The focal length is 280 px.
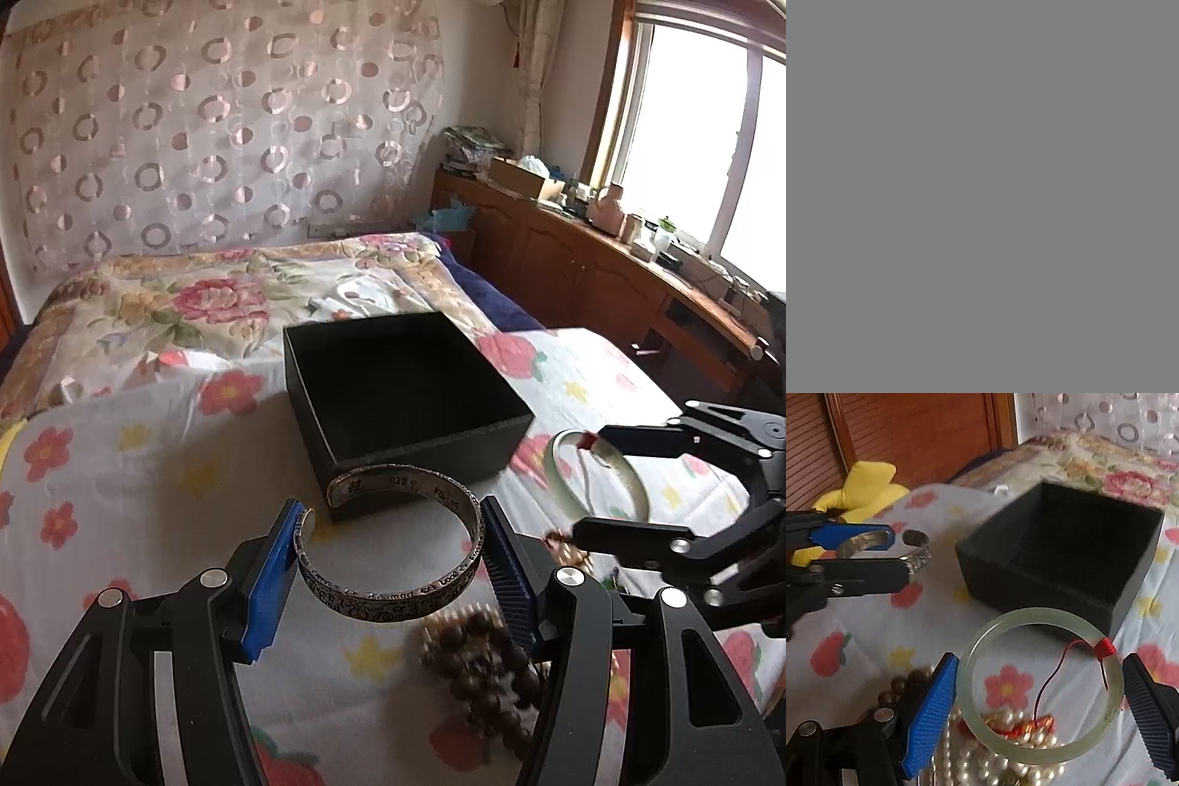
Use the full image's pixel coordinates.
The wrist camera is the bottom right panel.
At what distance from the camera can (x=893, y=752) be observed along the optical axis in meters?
0.068

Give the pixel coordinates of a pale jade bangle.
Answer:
(1043, 686)

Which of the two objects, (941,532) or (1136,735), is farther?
(941,532)

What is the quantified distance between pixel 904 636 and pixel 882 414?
85.5 centimetres

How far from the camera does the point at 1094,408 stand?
5.194 ft

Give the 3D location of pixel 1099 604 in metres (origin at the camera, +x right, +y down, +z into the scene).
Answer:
(0.064, 0.009, 0.148)

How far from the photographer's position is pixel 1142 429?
57.48 inches

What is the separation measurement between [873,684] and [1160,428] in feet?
6.635

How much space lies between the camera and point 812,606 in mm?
112

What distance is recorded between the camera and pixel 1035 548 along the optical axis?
0.917 ft

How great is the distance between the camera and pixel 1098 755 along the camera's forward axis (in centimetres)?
13.9

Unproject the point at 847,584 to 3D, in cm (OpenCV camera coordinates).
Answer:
(-6.5, -0.2, 12.6)

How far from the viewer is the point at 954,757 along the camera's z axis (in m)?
0.159

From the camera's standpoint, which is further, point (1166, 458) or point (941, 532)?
point (1166, 458)

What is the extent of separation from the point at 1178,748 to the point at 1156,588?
0.193 m

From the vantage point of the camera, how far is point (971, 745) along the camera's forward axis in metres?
0.159

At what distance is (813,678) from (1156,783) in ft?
0.940

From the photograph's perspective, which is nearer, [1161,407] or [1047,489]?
[1047,489]
